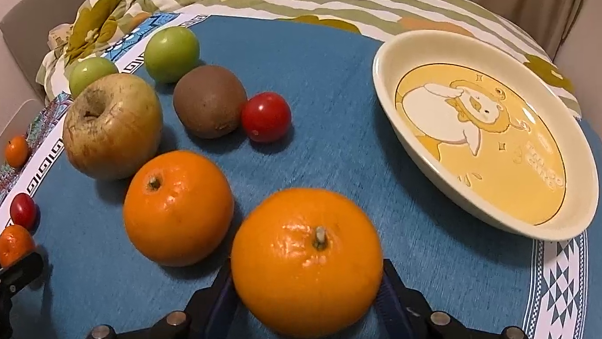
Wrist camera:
Q: Along the horizontal axis of the image, is the cherry tomato at pixel (266, 117) left or right of the big apple?
A) right B) left
A: A
Q: To put the kiwi where the big apple is, should it go right or left in the photo?
A) right B) left
A: B
Q: Compared with 1.3 cm, is the cherry tomato at pixel (266, 117) narrower?
A) Yes B) No
A: B
